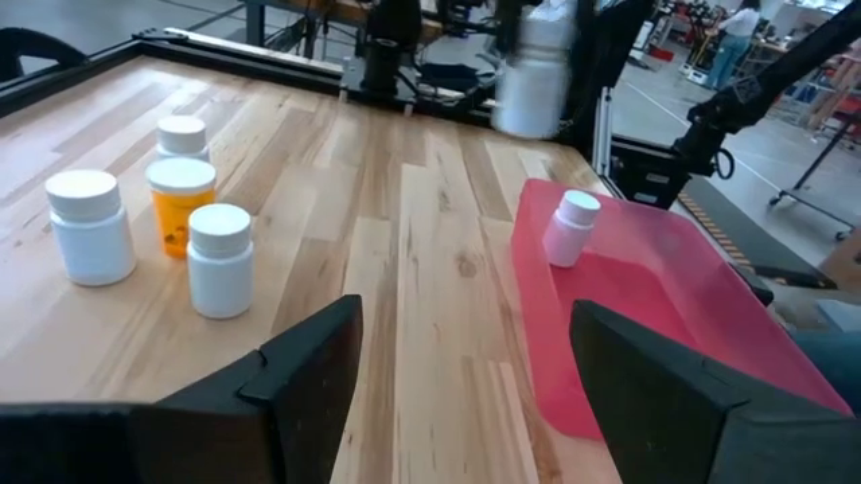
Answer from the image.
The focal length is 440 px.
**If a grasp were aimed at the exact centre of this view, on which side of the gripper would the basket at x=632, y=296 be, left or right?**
Right

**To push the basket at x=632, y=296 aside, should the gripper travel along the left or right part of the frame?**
Right

